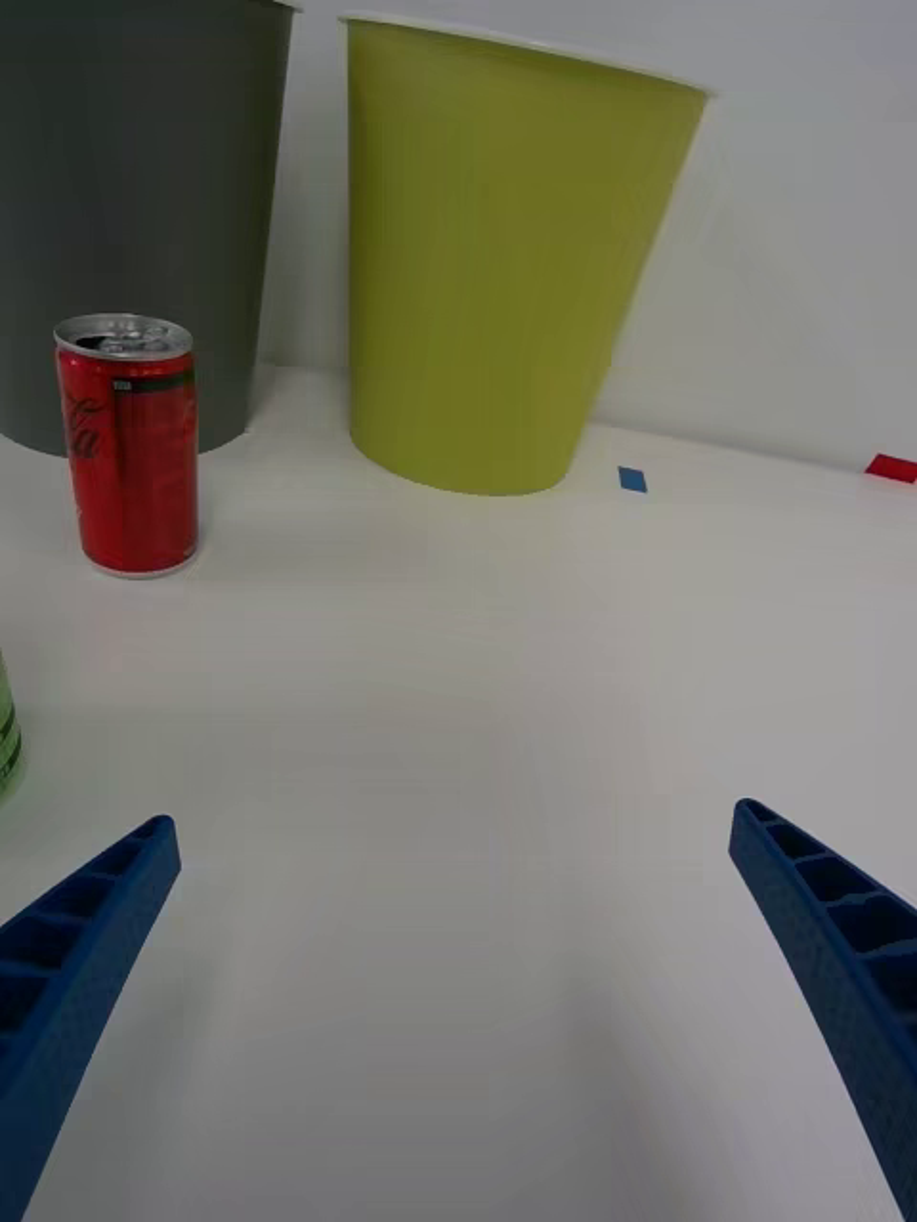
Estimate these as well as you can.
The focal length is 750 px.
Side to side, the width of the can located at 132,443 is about 5.2 cm.
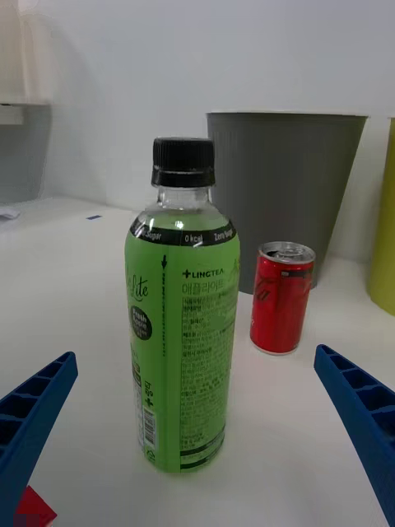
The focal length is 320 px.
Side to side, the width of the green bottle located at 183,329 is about 5.9 cm.
